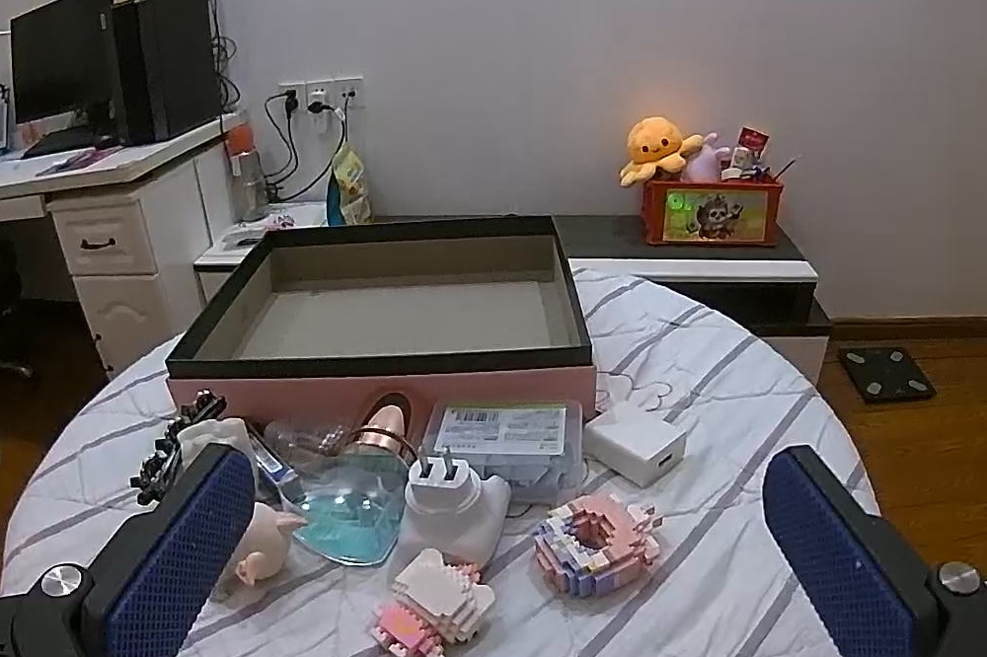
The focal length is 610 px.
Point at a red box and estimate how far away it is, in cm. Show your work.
Location: (717, 214)
Opposite edges: (711, 244), (712, 182)
Size in the image = sqrt((712 - 711)^2 + (244 - 182)^2) = 62 px
Physical size: about 14.8 cm
Depth = focal length * physical size / size in the image = 610 * 14.8 / 62 = 145.6 cm
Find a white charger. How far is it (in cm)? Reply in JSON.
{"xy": [641, 446], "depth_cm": 33.1}
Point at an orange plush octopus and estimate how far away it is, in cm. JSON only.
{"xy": [656, 147], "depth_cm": 136.6}
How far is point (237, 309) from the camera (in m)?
0.478
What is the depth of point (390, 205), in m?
1.671
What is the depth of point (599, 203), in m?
1.615
